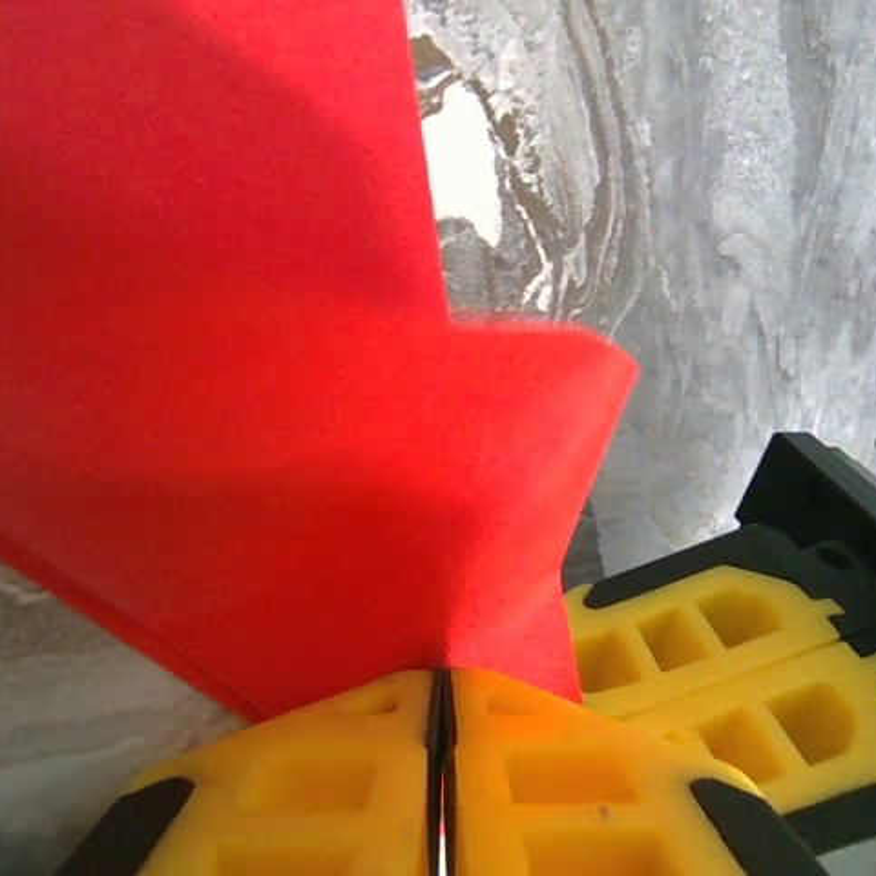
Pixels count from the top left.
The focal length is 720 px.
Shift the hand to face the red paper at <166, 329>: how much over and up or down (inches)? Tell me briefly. You'd go 0.9 in to the left and 2.2 in up.
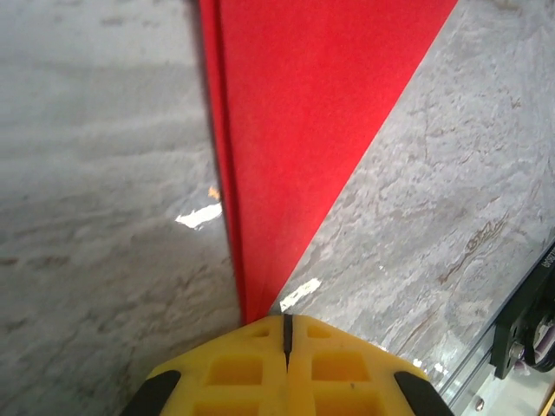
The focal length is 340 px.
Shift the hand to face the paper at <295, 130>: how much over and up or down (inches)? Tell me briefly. You'd go 0.1 in to the right and 2.1 in up.
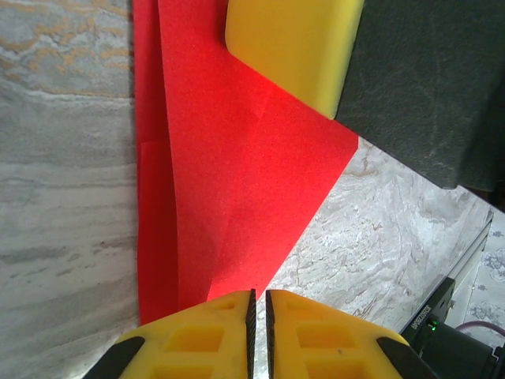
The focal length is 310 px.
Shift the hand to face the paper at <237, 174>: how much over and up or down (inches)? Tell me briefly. You'd go 0.3 in to the left and 1.4 in up.
